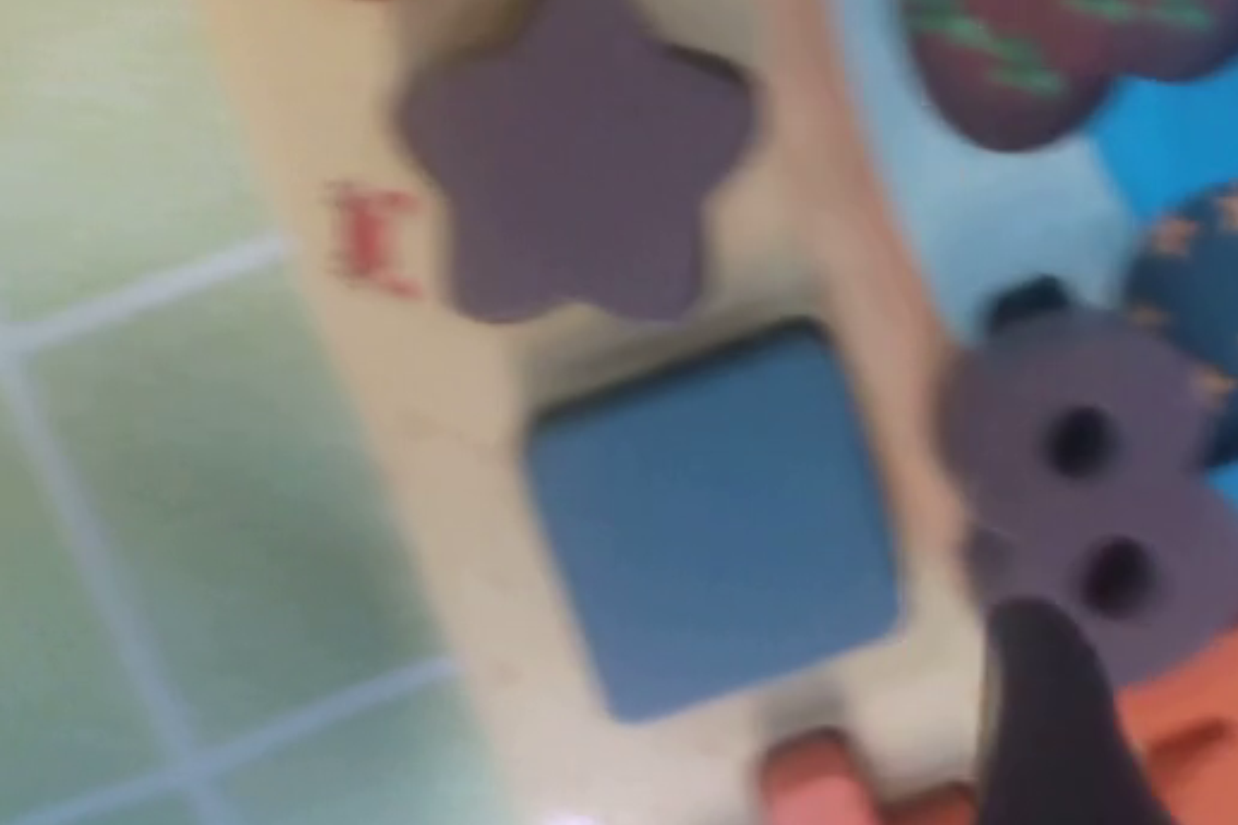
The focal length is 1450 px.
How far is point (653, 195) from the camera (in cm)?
13.6
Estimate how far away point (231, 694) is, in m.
0.150
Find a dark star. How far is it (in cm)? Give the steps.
Location: (574, 140)
Edge pixels: (434, 64), (704, 268)
Apparent span = √((704 - 434)² + (268 - 64)²) = 338 px
Actual span ≈ 3.1 cm
Depth = focal length × actual span / apparent span = 1450 × 3.1 / 338 = 13.3 cm
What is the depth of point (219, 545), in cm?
14.6
